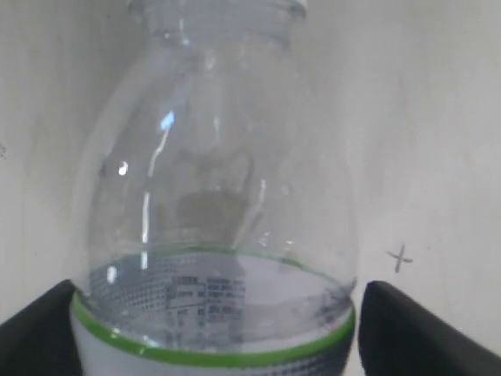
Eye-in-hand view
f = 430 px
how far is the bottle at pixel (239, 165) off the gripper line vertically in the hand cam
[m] up by 0.030 m
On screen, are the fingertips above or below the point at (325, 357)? above
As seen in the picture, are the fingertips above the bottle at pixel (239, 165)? no
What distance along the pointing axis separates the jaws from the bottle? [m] 0.043 m
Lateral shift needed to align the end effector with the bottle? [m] right by 0.004 m
